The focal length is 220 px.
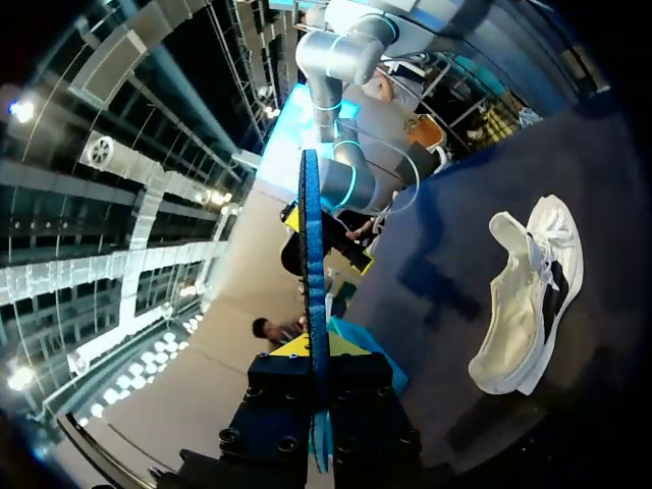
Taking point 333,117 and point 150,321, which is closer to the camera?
point 333,117

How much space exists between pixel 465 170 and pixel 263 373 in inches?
27.23

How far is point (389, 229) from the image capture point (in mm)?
966

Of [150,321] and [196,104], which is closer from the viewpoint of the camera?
[196,104]

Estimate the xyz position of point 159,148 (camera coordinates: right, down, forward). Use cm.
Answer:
(-348.7, -215.9, 320.0)

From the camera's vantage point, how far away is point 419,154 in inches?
54.97

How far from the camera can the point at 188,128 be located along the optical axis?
12.232 feet

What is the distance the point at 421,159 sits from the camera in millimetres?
1413

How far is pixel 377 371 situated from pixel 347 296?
6.887 feet

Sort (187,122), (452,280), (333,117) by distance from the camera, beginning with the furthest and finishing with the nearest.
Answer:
(187,122) > (333,117) > (452,280)

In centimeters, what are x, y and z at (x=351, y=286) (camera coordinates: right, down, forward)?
(30.6, 40.0, 230.6)

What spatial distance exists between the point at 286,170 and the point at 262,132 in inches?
213.28

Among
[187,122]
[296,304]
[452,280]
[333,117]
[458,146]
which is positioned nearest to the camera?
[452,280]

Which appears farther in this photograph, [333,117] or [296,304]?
[296,304]

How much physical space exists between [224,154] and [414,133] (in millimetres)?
5633

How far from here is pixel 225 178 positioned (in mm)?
5831

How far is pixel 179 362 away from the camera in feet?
5.346

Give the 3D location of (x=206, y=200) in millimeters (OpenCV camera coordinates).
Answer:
(-3072, -1301, 4944)

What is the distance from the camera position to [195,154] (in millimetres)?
4385

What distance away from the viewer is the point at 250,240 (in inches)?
94.64

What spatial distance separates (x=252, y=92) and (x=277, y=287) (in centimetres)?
562.5

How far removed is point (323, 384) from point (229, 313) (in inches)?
108.18

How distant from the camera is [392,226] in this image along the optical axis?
37.17 inches
